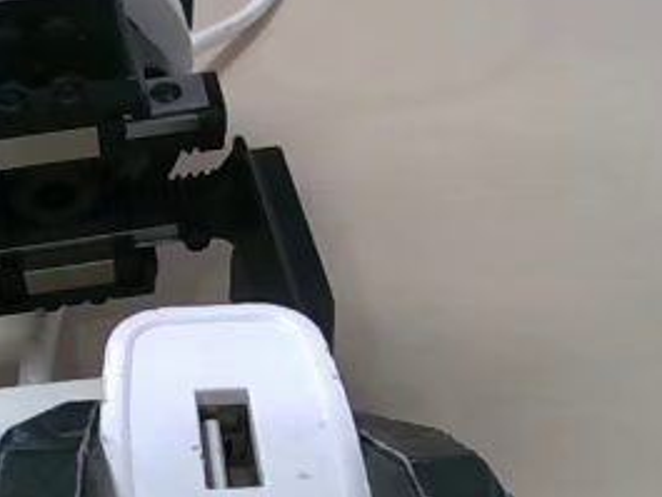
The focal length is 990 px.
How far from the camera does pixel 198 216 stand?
0.590ft

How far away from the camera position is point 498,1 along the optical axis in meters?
0.361

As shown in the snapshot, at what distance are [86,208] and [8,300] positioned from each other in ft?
0.089

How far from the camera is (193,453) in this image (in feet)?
0.269

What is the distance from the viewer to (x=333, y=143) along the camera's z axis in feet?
0.907

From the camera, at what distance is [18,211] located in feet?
0.562

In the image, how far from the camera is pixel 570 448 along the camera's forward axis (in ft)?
0.608

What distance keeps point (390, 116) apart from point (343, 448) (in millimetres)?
214

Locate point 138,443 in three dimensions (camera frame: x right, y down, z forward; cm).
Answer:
(-1.6, 1.7, 8.2)

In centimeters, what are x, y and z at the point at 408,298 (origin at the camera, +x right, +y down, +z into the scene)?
(1.6, 1.1, 21.9)

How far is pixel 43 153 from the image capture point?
16.0 centimetres

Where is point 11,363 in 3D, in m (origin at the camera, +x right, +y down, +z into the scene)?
(-0.067, 0.024, 0.200)

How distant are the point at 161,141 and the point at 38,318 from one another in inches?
2.61

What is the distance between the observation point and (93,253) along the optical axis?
0.590ft

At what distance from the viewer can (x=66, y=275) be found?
7.21 inches

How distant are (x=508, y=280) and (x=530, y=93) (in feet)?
0.310

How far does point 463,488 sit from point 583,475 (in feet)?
0.360
